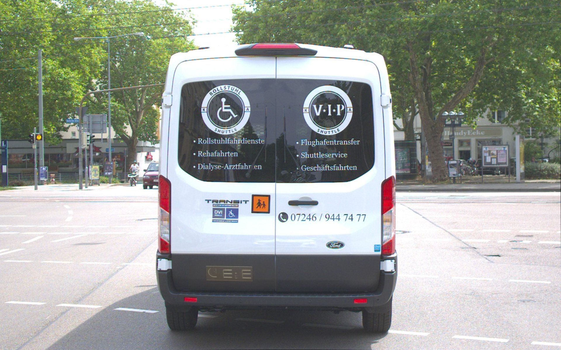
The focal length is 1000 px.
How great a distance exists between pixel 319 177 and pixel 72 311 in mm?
3645

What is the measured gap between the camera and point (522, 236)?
17917 millimetres

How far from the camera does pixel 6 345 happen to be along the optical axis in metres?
8.42

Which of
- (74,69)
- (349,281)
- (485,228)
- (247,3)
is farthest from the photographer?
(74,69)

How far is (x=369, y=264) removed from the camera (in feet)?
25.1

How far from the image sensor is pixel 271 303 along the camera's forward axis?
25.1 feet

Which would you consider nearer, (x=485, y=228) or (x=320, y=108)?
(x=320, y=108)

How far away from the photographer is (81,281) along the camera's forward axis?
12.7 m

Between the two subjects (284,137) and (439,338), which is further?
(439,338)

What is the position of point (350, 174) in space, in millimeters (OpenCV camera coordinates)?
(551, 24, 7722)

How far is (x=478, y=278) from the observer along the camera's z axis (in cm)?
1270

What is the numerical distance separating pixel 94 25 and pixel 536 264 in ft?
213

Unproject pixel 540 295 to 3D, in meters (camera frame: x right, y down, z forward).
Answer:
(2.97, 1.40, 11.34)

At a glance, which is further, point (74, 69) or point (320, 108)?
point (74, 69)

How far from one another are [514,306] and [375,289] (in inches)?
133

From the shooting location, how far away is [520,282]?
40.4ft

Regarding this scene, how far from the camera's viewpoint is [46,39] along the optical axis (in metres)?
68.4

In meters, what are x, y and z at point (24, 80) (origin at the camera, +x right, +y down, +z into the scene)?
(-17.57, -6.25, 69.32)

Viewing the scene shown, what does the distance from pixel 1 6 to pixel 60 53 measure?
720 cm

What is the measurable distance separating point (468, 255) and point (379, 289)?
7.81 m

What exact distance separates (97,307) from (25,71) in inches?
2390

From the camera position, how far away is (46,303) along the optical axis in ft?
35.4

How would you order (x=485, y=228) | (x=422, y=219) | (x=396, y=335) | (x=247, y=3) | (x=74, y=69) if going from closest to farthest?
1. (x=396, y=335)
2. (x=485, y=228)
3. (x=422, y=219)
4. (x=247, y=3)
5. (x=74, y=69)
